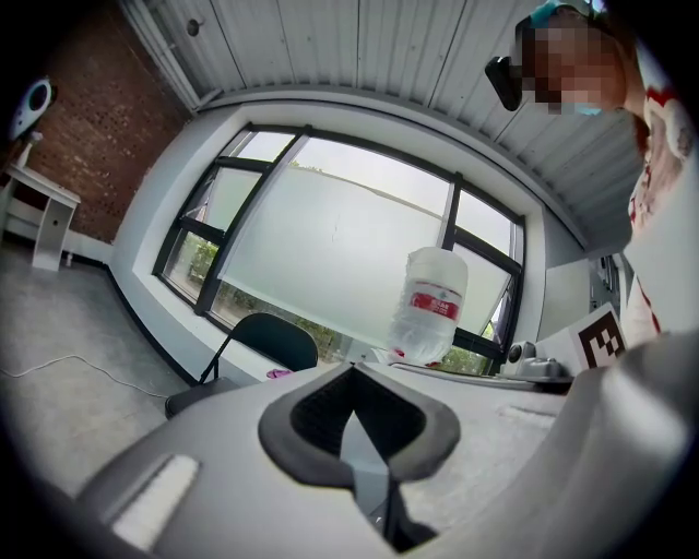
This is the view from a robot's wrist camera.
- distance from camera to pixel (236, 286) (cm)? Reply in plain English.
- Its depth is about 118.6cm.
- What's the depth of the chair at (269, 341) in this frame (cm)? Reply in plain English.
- The camera is 70.0cm from the chair at (269, 341).
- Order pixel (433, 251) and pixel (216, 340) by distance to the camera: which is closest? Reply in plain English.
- Pixel (433, 251) is closer.
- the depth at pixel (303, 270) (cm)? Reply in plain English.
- About 121.3cm from the camera.
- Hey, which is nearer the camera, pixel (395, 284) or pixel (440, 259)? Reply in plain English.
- The closer one is pixel (440, 259).
